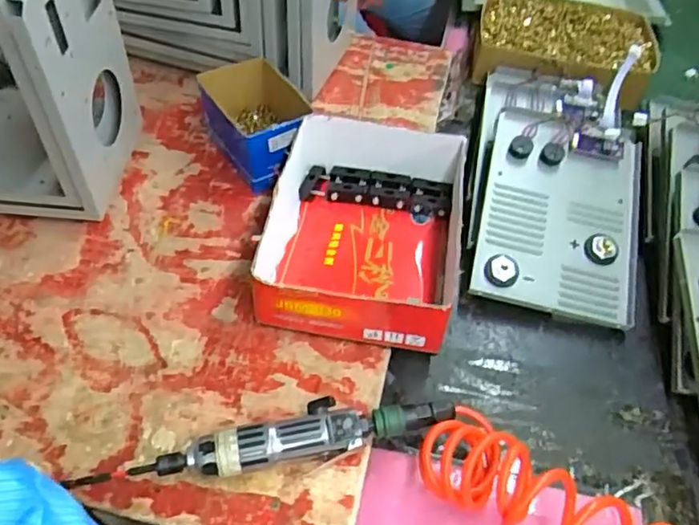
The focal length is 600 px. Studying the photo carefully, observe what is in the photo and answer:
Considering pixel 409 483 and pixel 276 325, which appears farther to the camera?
pixel 276 325

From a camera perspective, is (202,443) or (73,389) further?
(73,389)

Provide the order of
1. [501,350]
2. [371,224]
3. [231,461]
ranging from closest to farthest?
1. [231,461]
2. [501,350]
3. [371,224]

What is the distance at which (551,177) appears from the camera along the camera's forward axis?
75.2 centimetres

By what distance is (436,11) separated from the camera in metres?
1.57

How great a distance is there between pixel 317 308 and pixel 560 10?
71.6 cm

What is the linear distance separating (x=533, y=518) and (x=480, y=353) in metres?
0.17

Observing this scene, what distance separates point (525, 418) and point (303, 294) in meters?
0.26

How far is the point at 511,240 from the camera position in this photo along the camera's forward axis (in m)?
0.71

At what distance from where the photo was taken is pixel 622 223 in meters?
0.73

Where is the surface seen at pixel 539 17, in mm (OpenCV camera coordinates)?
(308, -396, 970)

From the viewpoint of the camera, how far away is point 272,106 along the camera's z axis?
0.85 metres

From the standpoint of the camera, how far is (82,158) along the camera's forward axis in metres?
0.65

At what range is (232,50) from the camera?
2.842 feet

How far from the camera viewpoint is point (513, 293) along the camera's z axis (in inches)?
26.87

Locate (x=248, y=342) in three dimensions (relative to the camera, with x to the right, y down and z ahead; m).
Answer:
(-0.106, 0.084, 0.632)

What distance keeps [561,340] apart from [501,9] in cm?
59.3

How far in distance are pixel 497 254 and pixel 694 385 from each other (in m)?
0.24

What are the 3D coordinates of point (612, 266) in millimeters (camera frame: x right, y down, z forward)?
(307, 4, 701)

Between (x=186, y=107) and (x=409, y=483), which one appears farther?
(x=186, y=107)

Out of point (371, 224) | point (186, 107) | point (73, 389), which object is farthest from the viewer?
point (186, 107)

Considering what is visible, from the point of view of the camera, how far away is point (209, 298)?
67.0 cm

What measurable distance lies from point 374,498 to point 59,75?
502 millimetres
